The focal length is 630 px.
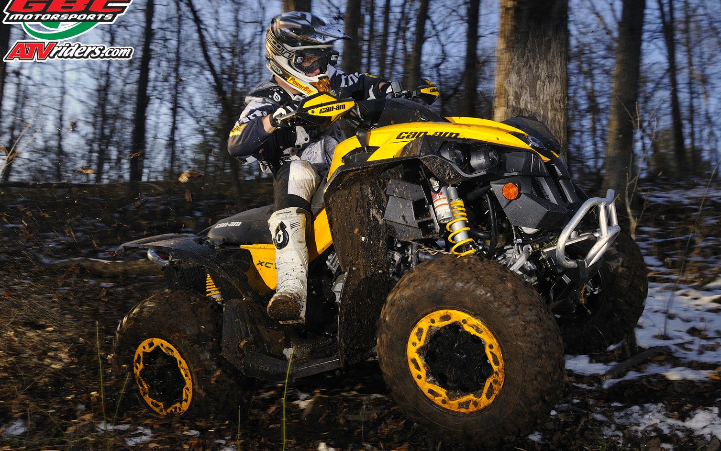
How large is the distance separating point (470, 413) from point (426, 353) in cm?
35

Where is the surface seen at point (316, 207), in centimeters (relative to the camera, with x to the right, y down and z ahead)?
(-29, -12, 415)

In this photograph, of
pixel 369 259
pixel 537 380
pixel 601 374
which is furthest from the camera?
pixel 601 374

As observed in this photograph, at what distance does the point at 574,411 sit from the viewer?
12.2ft

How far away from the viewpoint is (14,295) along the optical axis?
655 centimetres

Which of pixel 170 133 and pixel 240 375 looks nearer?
pixel 240 375

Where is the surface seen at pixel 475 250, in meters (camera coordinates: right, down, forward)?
(0.59, 0.13, 3.28)

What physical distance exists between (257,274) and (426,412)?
181 cm

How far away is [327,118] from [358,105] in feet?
0.72

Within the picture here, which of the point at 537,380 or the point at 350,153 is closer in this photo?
the point at 537,380

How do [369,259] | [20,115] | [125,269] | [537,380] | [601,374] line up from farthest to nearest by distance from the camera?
[20,115] → [125,269] → [601,374] → [369,259] → [537,380]

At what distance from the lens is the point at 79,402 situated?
450 centimetres

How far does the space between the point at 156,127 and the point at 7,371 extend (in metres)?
6.23

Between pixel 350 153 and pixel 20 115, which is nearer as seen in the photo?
pixel 350 153

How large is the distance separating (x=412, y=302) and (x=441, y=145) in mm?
827

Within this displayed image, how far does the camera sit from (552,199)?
10.9 feet

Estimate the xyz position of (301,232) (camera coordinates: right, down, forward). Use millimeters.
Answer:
(-374, 44, 4001)

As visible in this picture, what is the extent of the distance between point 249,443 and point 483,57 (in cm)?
828

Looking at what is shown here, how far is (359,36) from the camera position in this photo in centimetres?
928

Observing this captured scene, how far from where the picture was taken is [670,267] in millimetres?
6202

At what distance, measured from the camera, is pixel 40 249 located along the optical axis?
7.94 meters

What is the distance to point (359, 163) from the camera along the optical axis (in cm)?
356

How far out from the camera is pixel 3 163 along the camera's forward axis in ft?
12.9
